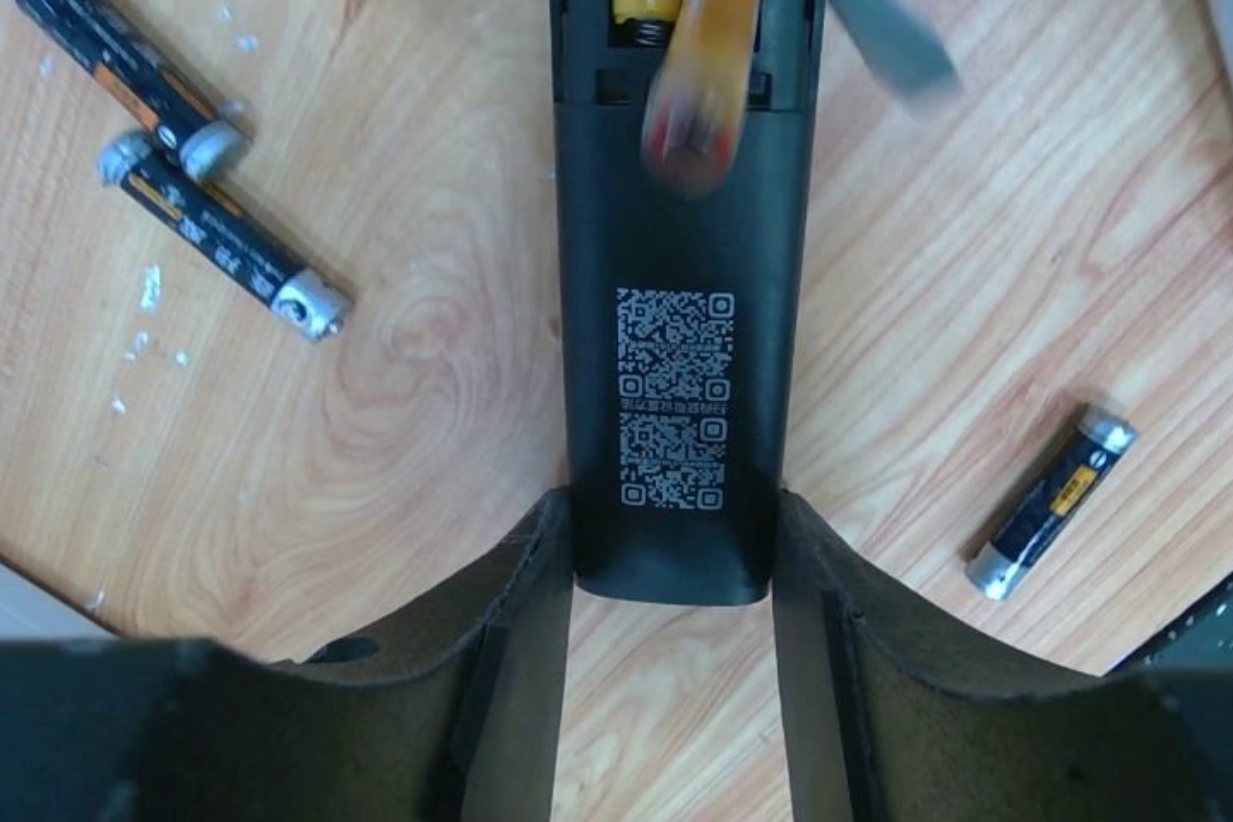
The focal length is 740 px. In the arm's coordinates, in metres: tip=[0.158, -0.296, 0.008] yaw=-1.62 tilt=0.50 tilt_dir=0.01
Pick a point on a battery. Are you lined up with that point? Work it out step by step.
Battery: at (1079, 466)
Where the gripper would land: (676, 500)
Gap right in the picture ~ 0.075 m
Gap up in the picture ~ 0.013 m
Picture right, in the arm's axes = (cos(yaw), sin(yaw)) = (cos(-1.62), sin(-1.62)) = (-0.049, -0.999)
Picture up, in the arm's axes = (-sin(yaw), cos(yaw)) = (0.999, -0.049)
Move = gap right * picture right + gap up * picture up = 0.075 * (-0.049, -0.999) + 0.013 * (0.999, -0.049) = (0.009, -0.076) m
Target = tip + move = (0.158, -0.296) + (0.009, -0.076) = (0.167, -0.372) m
Distance to move = sqrt(0.009**2 + (-0.076)**2) = 0.077 m
Lined up (within 0.02 m)? 0.077 >= 0.02, so no
